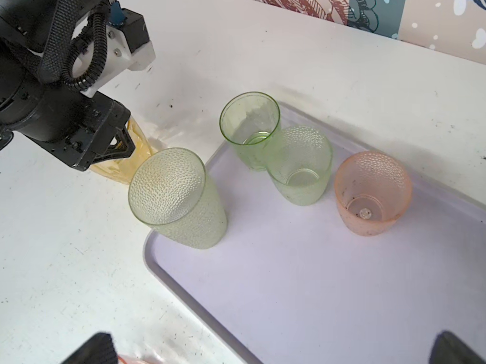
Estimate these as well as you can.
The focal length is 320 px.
Query: After a horizontal flip of this frame, like a selfie preview, where would the tray at pixel x=330, y=307 appear: right or left?
Result: left
Query: If the photo were rotated 180 degrees, which side would the tray at pixel x=330, y=307 end up on, left or right?
Result: left
